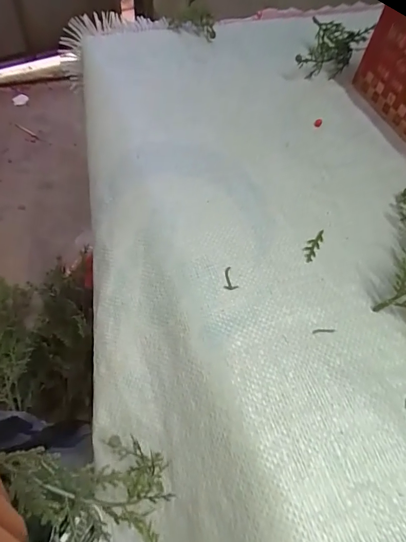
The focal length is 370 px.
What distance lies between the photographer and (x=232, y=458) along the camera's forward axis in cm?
21.2

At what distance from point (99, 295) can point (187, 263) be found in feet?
0.26

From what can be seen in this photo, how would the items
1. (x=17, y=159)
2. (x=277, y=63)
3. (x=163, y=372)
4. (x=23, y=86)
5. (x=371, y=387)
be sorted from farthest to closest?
(x=23, y=86) > (x=17, y=159) > (x=277, y=63) > (x=163, y=372) > (x=371, y=387)

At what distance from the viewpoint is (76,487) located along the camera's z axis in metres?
0.19

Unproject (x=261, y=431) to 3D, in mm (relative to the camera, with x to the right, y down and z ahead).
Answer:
(34, 92, 212)

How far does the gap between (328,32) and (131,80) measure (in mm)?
243

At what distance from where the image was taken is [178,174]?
12.19 inches

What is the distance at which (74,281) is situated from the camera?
905 mm

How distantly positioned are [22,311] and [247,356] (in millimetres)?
937

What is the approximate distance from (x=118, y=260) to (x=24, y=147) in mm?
1400

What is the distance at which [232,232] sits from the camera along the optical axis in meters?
0.28

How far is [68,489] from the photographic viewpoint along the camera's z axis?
19.0 cm

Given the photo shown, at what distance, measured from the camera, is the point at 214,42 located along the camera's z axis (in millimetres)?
428

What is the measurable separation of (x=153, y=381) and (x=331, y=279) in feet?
0.48

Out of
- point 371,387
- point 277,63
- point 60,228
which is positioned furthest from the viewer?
point 60,228

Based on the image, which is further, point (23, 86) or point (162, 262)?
point (23, 86)

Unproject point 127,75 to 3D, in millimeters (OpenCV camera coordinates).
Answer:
(-96, -247, 468)

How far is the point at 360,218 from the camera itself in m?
0.31

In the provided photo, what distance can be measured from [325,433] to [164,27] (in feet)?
1.54

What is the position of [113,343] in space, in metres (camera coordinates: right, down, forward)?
(-0.067, 0.054, 0.277)

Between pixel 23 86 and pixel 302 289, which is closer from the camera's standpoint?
pixel 302 289

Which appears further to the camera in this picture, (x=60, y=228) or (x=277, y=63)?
(x=60, y=228)

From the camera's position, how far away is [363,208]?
0.31 m
